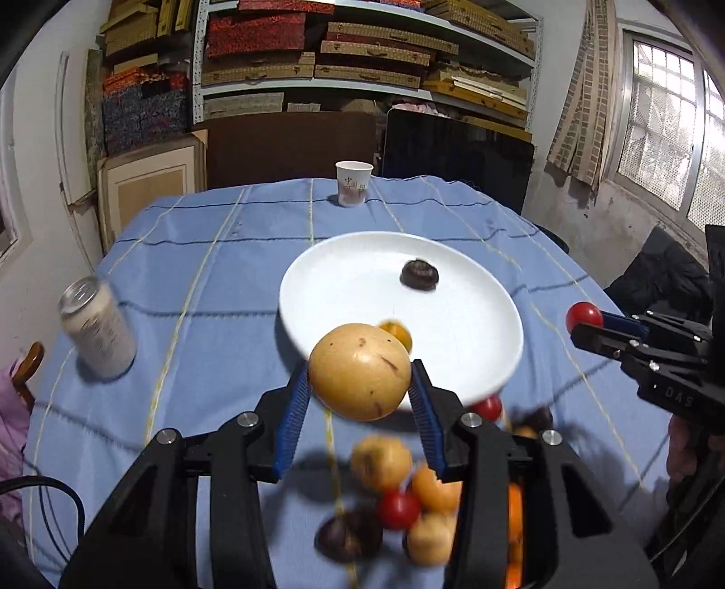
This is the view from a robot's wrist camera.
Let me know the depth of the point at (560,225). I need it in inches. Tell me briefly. Looking through the camera, the point at (560,225) is about 53.5 in away.
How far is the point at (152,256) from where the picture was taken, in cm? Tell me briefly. Measured from the camera, the point at (152,256) is 34.7 cm away.
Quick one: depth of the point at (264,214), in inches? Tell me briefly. The depth of the point at (264,214) is 19.1 in.
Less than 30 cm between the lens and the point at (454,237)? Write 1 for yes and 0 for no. 0
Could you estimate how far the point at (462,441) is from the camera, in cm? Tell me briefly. The camera is separated from the point at (462,441) by 6.6 cm.
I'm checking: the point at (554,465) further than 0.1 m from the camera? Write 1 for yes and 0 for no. 0
